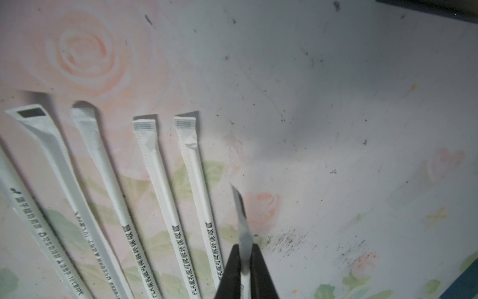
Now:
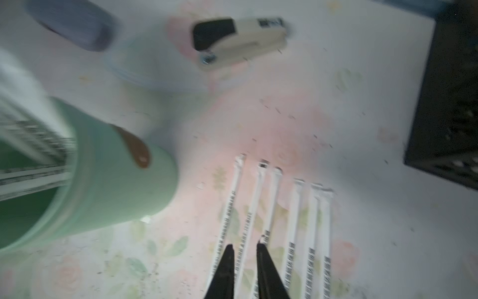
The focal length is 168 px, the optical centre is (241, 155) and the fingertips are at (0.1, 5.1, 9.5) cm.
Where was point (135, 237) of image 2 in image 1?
out of view
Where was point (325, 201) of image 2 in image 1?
[212, 143]
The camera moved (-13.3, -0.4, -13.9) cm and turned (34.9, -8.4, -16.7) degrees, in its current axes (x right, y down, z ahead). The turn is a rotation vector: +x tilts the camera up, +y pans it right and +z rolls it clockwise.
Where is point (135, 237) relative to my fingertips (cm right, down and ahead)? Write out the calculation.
In image 1: out of view, so can't triangulate
Depth ~ 25.1 cm
Right of the camera ~ -15.9 cm
Down from the camera ~ 11.5 cm
From the fingertips = (right, down, depth) - fingertips = (-15.9, 11.5, 25.1) - (0.1, 5.1, 9.5) = (-16.0, 6.4, 15.6) cm
Between the fingers? no
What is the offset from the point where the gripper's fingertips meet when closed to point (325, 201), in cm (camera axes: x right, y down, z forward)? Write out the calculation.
In image 1: (212, 143)
Lens distortion: small
Without the rotation = (212, 143) rotated by (-34.9, 8.4, 16.7) degrees = (224, 247)
Parallax in x = 224 - 325 = -101 px
Pixels from centre = 224 - 241 = -17 px
Depth = (focal length * move right - pixels from centre * move ahead) / parallax = (168 * (-13.3) - (-17) * (-13.9)) / (-101) = (-2234.4 - 236.3) / (-101) = -2470.7 / (-101) = 24.5 cm
Right of the camera ~ 12.3 cm
Down from the camera ~ 6.3 cm
From the fingertips = (right, down, depth) - fingertips = (12.3, 6.3, 24.5) - (0.1, 5.1, 9.5) = (12.2, 1.2, 15.0) cm
Between the fingers? no
